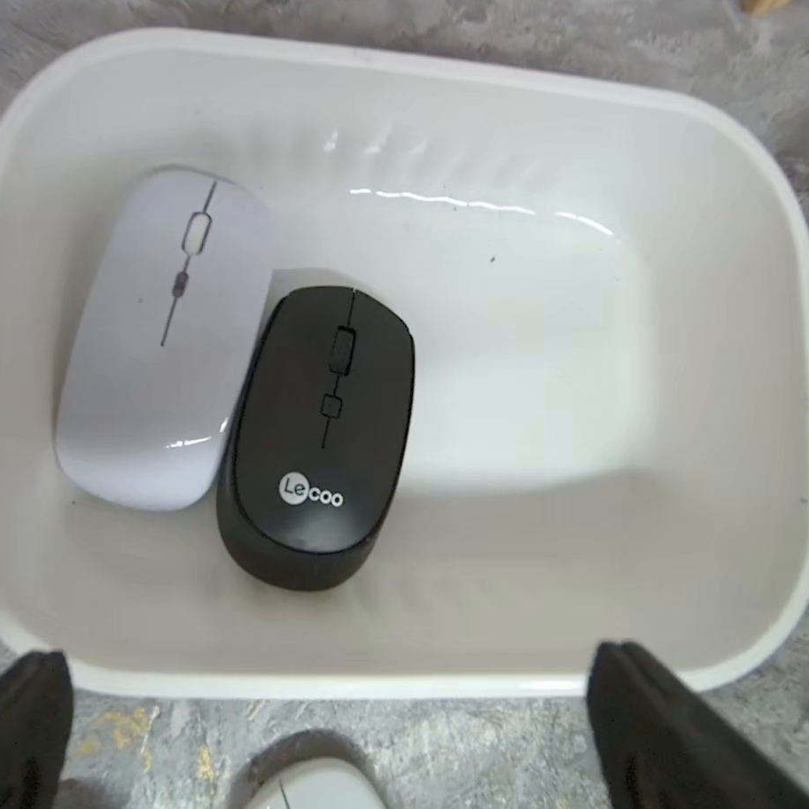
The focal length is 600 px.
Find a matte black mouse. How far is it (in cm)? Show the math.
Location: (318, 439)
Edges: (233, 416), (402, 460)
Apparent size = √((402 − 233)² + (460 − 416)²) = 175 px
Physical size ≈ 5.7 cm
Distance from the camera = focal length × physical size ÷ apparent size = 600 × 5.7 ÷ 175 = 19.5 cm
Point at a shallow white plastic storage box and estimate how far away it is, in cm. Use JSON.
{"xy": [719, 431], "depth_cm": 20.5}
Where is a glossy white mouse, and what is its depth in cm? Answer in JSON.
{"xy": [162, 338], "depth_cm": 19.0}
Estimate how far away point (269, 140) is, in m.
0.209
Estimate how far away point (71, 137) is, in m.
0.170
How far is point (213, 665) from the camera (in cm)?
15.3
